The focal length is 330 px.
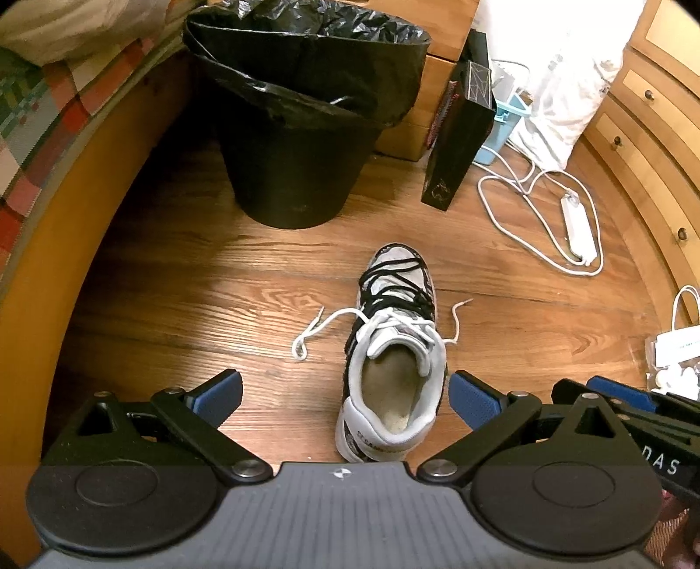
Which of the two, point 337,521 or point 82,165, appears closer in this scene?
point 337,521

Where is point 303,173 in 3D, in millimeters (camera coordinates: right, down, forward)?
(-51, -142, 370)

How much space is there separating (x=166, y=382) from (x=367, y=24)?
21.78 inches

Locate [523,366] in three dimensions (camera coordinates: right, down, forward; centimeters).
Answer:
(26.3, 10.9, 42.3)

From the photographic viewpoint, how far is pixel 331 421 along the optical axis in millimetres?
342

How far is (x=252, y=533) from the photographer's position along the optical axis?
41 mm

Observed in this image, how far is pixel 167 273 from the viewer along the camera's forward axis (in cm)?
39.9

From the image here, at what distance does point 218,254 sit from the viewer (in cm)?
42.9

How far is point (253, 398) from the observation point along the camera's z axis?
34.1 centimetres

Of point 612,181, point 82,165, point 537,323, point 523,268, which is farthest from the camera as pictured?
point 612,181

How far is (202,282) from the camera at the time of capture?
0.403 m

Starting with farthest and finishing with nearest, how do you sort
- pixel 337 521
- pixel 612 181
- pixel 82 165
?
pixel 612 181, pixel 82 165, pixel 337 521

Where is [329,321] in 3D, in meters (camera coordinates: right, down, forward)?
(-0.020, 0.037, 0.409)

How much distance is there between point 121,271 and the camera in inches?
15.13

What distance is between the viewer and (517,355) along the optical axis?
43.2cm

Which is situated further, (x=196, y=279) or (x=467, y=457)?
(x=196, y=279)

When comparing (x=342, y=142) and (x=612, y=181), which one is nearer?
(x=342, y=142)

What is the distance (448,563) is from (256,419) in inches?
12.96

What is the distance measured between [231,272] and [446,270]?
31.8 centimetres

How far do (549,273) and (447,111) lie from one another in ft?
1.159

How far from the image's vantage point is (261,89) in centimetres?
22.9

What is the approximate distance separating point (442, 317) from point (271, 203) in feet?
0.930

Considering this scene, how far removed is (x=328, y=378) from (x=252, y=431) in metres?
0.107
